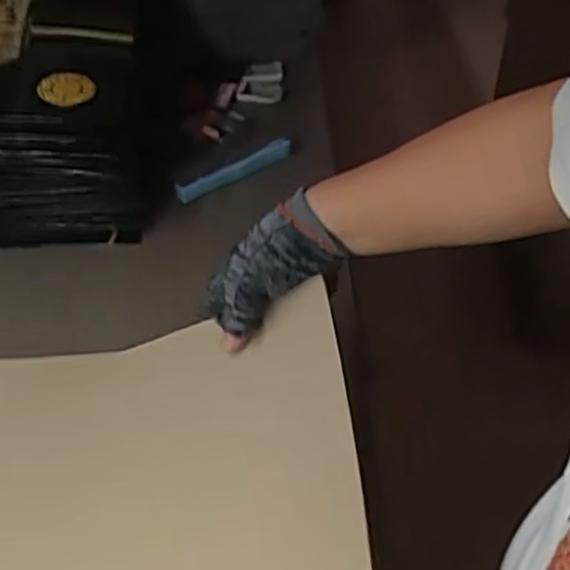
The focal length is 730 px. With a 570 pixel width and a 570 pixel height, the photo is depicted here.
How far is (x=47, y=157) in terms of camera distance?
2.374 feet

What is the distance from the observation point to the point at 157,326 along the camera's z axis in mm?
808

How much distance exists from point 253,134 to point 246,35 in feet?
0.661

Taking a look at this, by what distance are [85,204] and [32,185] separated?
55 millimetres

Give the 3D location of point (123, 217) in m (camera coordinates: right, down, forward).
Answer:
(-0.174, -0.070, 0.791)

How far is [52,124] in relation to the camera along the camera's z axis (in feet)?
2.328

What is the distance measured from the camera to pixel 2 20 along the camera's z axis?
31.14 inches

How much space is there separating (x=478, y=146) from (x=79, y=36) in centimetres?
48.8

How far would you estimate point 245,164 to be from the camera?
0.838 meters

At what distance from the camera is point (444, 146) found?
1.575 ft

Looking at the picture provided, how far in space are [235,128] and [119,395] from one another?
1.399 ft

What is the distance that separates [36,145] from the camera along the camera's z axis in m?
0.718

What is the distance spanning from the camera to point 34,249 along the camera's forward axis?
0.793m

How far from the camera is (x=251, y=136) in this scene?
0.901 metres

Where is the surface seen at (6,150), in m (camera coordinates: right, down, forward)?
(-0.271, -0.128, 0.718)

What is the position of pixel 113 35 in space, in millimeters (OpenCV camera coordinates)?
(-184, -262, 803)
